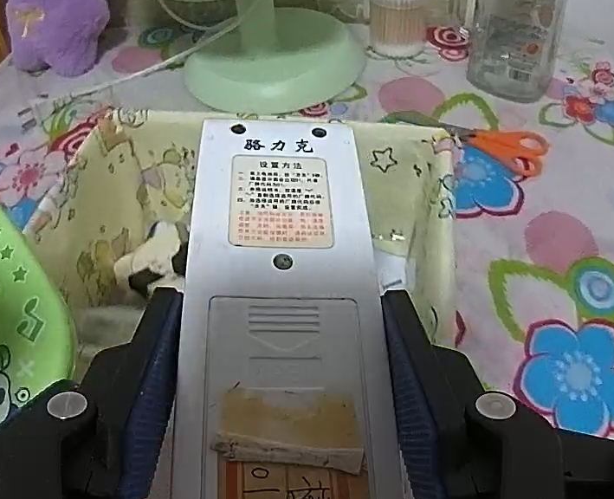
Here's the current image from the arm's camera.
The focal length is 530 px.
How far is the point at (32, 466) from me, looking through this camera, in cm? 6.5 centimetres.
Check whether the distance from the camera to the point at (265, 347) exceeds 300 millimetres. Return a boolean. False
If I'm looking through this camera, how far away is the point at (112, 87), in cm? 48.4 centimetres.
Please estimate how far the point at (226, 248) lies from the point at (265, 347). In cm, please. 2.6 centimetres.
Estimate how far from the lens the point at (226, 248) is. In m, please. 0.121 metres.
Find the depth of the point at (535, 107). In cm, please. 42.2 centimetres.
